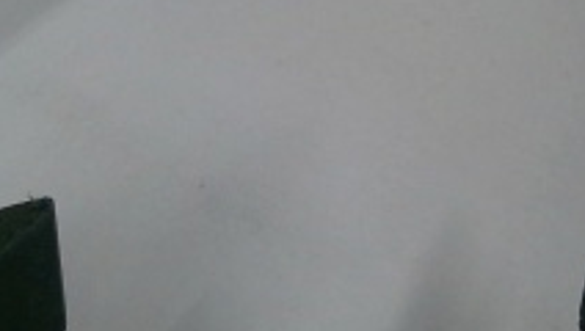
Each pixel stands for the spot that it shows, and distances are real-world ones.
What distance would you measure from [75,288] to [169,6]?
9.9 centimetres

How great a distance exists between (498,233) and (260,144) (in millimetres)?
66

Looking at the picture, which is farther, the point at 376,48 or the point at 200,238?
the point at 376,48

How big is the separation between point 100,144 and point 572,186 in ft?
0.42

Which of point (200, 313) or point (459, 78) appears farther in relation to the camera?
point (459, 78)

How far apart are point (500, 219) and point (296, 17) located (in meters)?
0.09

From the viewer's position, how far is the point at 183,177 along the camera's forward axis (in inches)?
5.95

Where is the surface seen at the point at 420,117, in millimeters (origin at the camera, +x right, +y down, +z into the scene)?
(37, -14, 176)

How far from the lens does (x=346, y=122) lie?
0.17m

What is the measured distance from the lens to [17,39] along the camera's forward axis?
0.17 metres

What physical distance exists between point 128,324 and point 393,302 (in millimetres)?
60

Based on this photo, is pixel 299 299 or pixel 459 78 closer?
pixel 299 299

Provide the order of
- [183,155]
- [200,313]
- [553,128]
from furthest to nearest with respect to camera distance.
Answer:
[553,128], [183,155], [200,313]

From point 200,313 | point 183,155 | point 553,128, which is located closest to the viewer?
point 200,313

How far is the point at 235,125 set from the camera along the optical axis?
0.16 meters

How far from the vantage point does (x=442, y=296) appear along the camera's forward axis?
14.1cm

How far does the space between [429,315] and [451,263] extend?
0.02m

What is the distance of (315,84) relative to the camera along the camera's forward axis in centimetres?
17.9

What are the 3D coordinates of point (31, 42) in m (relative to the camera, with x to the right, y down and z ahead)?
(-0.076, -0.036, 0.173)

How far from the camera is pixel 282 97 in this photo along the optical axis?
173 mm

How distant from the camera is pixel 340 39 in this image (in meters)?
0.19

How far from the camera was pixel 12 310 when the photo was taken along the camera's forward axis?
2.94 inches

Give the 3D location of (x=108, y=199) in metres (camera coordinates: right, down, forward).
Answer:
(-0.045, 0.008, 0.144)
